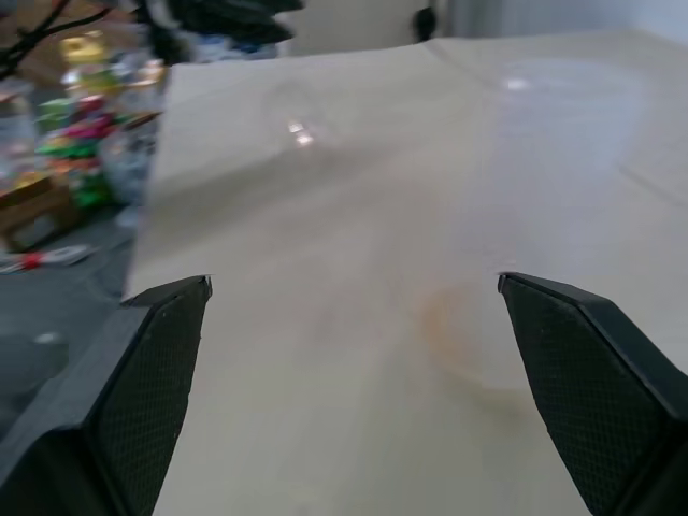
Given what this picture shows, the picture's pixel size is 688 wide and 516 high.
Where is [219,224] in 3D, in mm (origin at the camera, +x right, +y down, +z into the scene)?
(-93, -27, 335)

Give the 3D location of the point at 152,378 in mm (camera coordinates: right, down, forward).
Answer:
(-30, 20, 68)

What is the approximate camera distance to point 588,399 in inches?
2.70

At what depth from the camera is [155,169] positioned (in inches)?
16.01

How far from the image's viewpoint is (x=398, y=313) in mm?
244

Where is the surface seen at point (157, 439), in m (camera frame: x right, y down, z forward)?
(-0.030, 0.030, 0.070)

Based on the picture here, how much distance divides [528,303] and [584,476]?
0.033 meters

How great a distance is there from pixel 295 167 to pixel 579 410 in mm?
353

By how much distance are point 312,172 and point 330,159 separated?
0.089 feet

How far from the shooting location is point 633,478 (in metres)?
0.060

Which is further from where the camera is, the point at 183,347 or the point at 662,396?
the point at 183,347

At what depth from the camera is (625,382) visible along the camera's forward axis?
0.061 meters

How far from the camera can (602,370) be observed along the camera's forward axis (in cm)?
6.5

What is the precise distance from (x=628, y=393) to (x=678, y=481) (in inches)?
0.45

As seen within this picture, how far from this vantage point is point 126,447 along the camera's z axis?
0.198 feet

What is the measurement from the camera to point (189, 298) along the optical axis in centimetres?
8.9

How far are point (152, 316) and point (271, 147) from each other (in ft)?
1.243

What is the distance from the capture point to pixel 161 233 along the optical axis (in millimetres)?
329

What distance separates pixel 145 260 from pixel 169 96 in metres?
0.371
